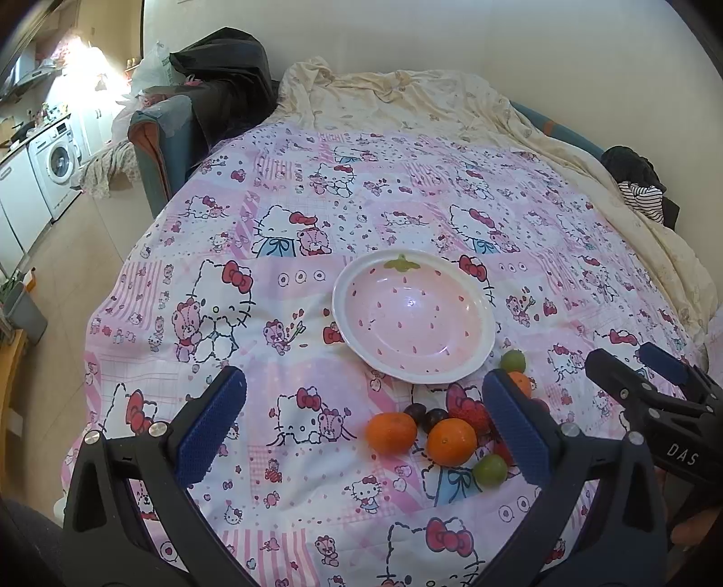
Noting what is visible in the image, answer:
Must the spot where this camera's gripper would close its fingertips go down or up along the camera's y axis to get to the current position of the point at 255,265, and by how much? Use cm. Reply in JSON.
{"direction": "up", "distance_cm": 6.5}

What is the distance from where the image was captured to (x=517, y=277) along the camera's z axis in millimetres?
382

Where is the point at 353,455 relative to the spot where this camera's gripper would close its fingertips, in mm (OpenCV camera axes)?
(-8, 109, 81)

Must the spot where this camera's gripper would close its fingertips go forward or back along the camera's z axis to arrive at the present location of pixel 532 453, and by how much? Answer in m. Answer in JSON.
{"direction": "back", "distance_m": 0.070}

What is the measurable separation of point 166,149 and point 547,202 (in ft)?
2.857

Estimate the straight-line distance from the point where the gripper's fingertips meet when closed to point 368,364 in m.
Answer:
0.148

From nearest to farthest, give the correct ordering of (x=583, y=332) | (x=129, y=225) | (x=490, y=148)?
1. (x=583, y=332)
2. (x=129, y=225)
3. (x=490, y=148)

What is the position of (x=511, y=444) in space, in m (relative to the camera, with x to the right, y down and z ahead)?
(0.051, 0.053, 0.075)

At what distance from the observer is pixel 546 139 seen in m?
0.845

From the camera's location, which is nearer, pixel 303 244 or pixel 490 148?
pixel 303 244

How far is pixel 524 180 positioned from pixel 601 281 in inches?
16.53

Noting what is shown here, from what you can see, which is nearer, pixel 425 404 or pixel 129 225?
pixel 425 404

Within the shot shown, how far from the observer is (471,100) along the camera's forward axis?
1.139 meters

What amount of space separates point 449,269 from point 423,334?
0.108 m

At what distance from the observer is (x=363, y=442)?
0.222m

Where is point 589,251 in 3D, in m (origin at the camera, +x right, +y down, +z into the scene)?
(0.501, -0.086, 0.462)

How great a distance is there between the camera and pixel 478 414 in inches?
8.84

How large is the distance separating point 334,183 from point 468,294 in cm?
32.6

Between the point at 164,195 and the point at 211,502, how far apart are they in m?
0.495

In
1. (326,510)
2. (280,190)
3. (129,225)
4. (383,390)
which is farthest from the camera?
(129,225)

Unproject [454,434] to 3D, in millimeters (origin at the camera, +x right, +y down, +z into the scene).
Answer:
(75, 119, 198)

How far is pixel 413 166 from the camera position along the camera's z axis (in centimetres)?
59.1

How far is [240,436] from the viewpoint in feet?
0.649

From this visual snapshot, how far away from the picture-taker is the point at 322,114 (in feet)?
3.222

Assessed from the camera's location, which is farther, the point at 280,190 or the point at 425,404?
the point at 280,190

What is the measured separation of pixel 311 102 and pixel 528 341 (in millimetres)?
1253

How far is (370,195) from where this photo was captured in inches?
19.52
